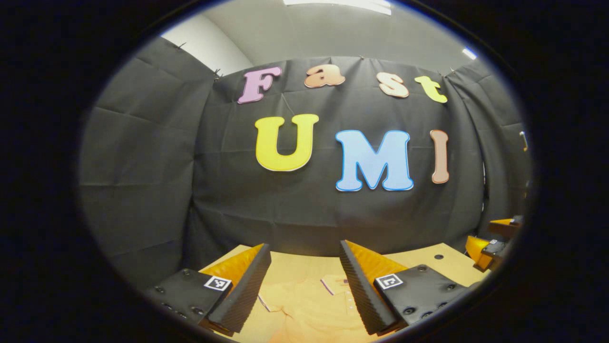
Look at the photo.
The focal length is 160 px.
Estimate the depth separation of point (355, 136) relative to point (341, 268). -> 13.9 cm.
What's the spatial distance between point (251, 170) and point (355, 136)? -> 54.2 cm.
What's the spatial distance between point (314, 206) and point (341, 268)? -> 34.5 cm.
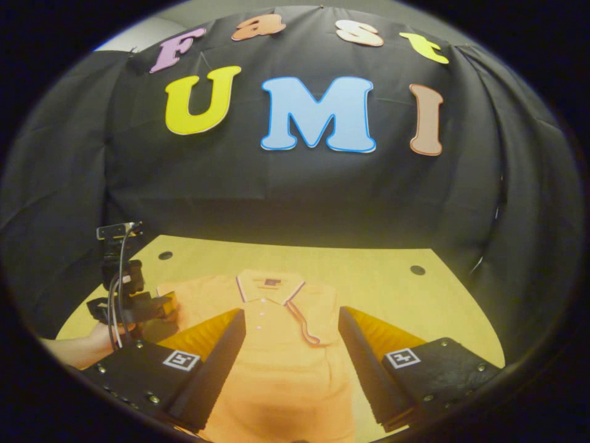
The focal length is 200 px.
Estimate the depth separation of point (460, 245) relative to the shirt at (291, 369). -> 36.1 cm.
What's the spatial distance between the shirt at (291, 369) and point (386, 264)? -> 43.7 cm.
What's the spatial distance between point (379, 253) and point (460, 245)? -> 41.2 cm.
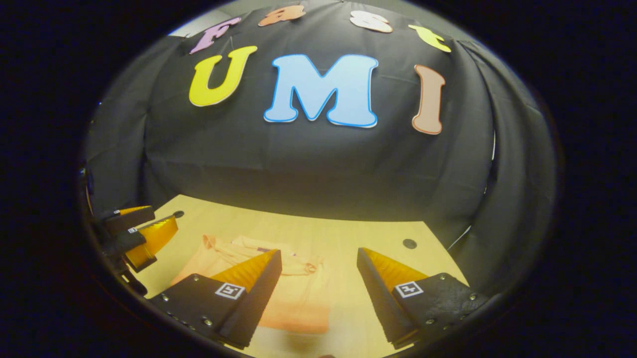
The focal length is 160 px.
What's the spatial distance between point (192, 175) and the light wooden table at (368, 238)? -> 71.2 cm.
What's the spatial distance between point (341, 181) and point (387, 84)? -> 40.5 cm.
